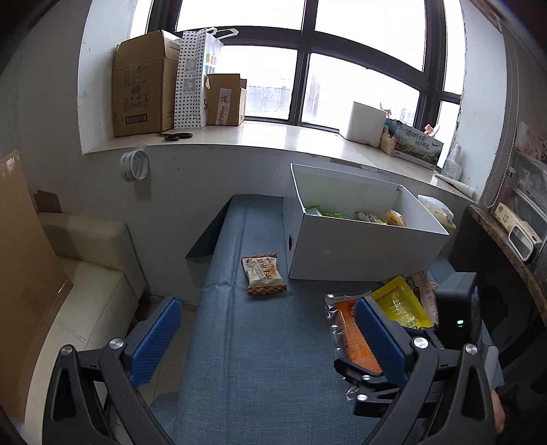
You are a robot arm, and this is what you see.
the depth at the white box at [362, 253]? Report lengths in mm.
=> 300 mm
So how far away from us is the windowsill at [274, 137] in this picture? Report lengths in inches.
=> 23.3 in
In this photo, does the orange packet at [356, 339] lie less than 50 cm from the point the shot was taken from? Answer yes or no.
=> yes
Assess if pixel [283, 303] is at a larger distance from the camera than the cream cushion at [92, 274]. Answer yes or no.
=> no
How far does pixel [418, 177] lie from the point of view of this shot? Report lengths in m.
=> 0.539 m
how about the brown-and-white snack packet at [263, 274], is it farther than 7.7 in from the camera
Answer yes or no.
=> yes
